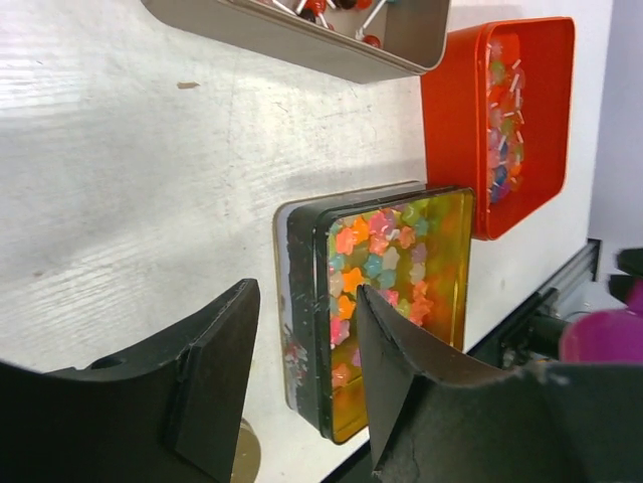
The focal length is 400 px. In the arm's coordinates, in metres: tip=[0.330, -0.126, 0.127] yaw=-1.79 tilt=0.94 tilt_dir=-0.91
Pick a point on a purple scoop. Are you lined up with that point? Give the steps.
Purple scoop: at (608, 336)
Going straight down, the gripper lands at: (186, 242)
Gap right in the picture ≈ 0.191 m
Gap up in the picture ≈ -0.055 m
Picture right, in the arm's axes = (cos(yaw), sin(yaw)) = (cos(-1.79), sin(-1.79)) = (-0.217, -0.976)
Picture up, in the arm's axes = (-sin(yaw), cos(yaw)) = (0.976, -0.217)
Move = gap right × picture right + gap up × picture up = 0.191 × (-0.217, -0.976) + (-0.055) × (0.976, -0.217) = (-0.095, -0.174) m
Target = tip + move = (0.330, -0.126) + (-0.095, -0.174) = (0.235, -0.300) m
Distance to move = √((-0.095)² + (-0.174)²) = 0.198 m
Lined up (within 0.02 m)? 0.198 ≥ 0.02, so no
